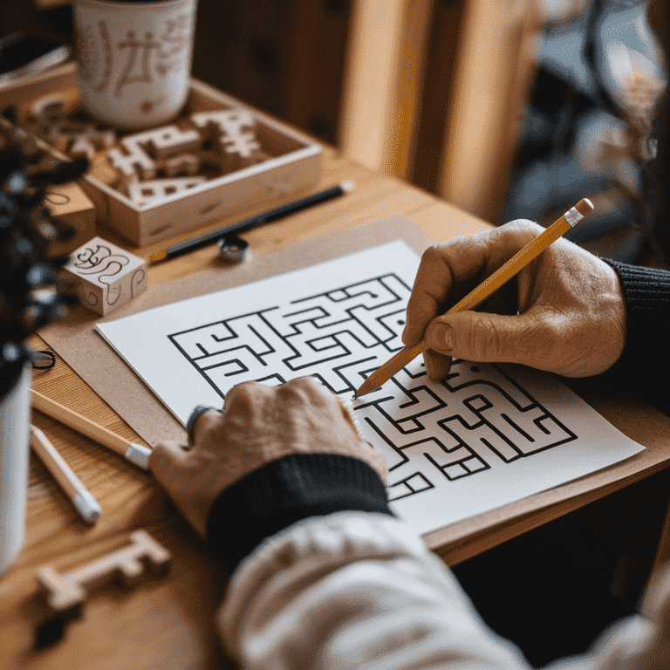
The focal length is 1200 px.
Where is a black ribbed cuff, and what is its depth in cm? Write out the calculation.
Pixel: (289, 499)
Endpoints: (207, 529), (374, 471)
Size in the image = √((374 - 207)² + (529 - 471)²) = 177 px
Physical size ≈ 8.3 cm
Depth = focal length × physical size / size in the image = 1200 × 8.3 / 177 = 56.3 cm
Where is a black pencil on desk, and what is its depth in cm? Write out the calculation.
Pixel: (250, 222)
Endpoints: (149, 258), (352, 185)
Size in the image = √((352 - 149)² + (258 - 185)²) = 216 px
Physical size ≈ 14.6 cm
Depth = focal length × physical size / size in the image = 1200 × 14.6 / 216 = 81.1 cm
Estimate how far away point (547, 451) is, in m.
0.644
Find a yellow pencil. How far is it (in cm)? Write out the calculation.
Pixel: (483, 290)
Endpoints: (356, 397), (590, 201)
Size in the image = √((590 - 356)² + (397 - 201)²) = 305 px
Physical size ≈ 17.0 cm
Depth = focal length × physical size / size in the image = 1200 × 17.0 / 305 = 66.9 cm
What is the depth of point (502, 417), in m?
0.665
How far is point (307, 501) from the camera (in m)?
0.556
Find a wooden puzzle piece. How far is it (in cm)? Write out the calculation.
Pixel: (89, 579)
Endpoints: (38, 616), (159, 543)
Size in the image = √((159 - 38)² + (616 - 543)²) = 141 px
Physical size ≈ 6.4 cm
Depth = focal length × physical size / size in the image = 1200 × 6.4 / 141 = 54.5 cm
